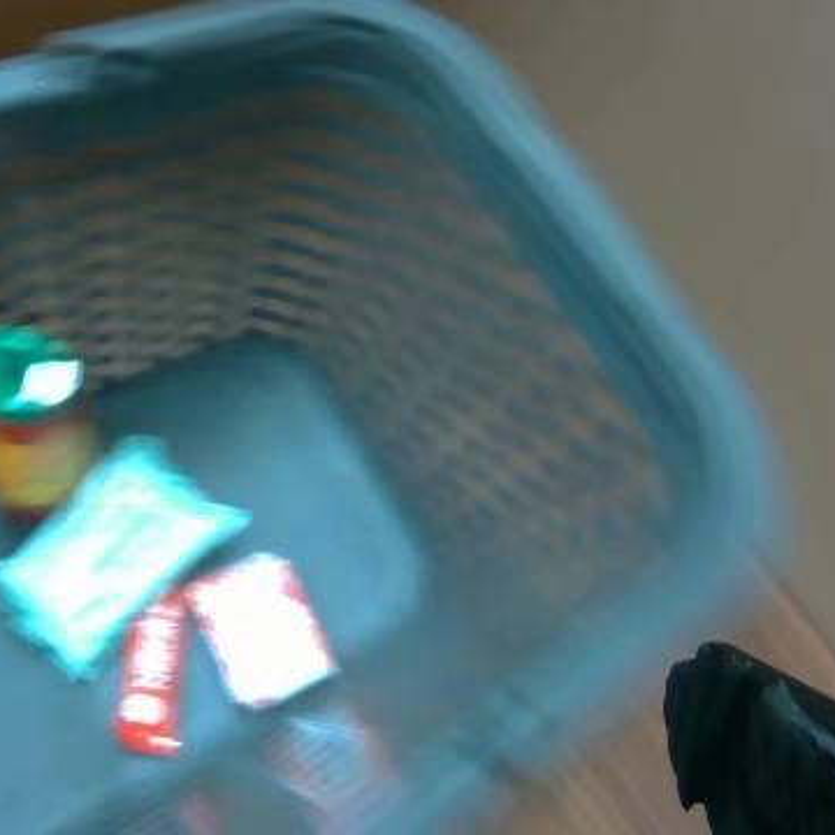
<question>how far is the green lid at x=15, y=369 in front of gripper along the direction its pointing
Don't use digits.</question>
<answer>Twenty-three centimetres</answer>
<question>How far apart sideways are the gripper tips and the green lid at x=15, y=369, and in what direction? Don't use digits.</question>
<answer>Left: thirteen centimetres</answer>
